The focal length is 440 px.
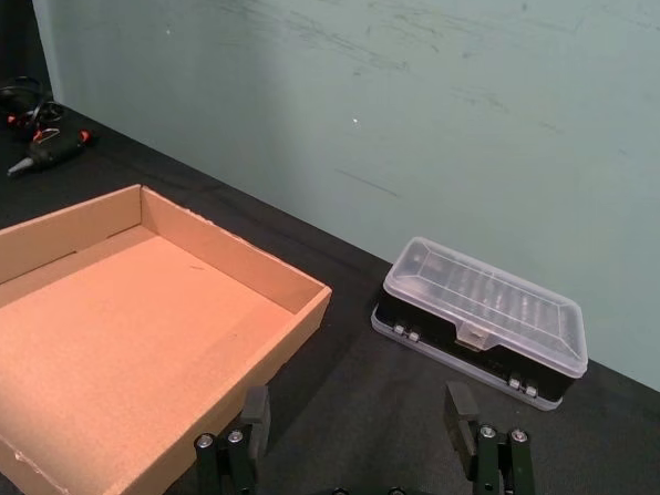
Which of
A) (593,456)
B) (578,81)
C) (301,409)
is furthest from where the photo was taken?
(578,81)

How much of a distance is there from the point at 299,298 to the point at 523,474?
23.6 centimetres

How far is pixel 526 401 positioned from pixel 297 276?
0.649ft

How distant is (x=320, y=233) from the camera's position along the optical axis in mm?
460

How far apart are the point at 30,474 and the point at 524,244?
2.057 feet

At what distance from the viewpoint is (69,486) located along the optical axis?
20.9 cm

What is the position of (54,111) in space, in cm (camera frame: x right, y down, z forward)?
(-29.7, -14.7, 46.2)

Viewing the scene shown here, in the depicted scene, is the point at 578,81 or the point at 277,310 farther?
the point at 578,81

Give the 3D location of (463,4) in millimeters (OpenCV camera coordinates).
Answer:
(172, -313, 558)

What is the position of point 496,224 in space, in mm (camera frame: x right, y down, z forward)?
(249, -35, 652)

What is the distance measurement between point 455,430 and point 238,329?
0.681 ft

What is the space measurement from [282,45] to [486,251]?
0.46 meters

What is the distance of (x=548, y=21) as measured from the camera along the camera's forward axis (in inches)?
20.58

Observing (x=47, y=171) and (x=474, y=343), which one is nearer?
(x=474, y=343)

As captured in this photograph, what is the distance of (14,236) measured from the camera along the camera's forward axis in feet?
0.97

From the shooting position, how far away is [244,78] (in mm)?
759

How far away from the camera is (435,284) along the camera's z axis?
349 millimetres

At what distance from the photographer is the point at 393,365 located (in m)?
0.33

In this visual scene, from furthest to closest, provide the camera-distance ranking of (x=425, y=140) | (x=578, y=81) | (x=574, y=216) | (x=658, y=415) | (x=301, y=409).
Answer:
1. (x=425, y=140)
2. (x=574, y=216)
3. (x=578, y=81)
4. (x=658, y=415)
5. (x=301, y=409)

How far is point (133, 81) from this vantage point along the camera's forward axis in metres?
0.89

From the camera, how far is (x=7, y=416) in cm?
23.0

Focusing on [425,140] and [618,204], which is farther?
[425,140]

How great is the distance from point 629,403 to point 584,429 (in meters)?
0.07
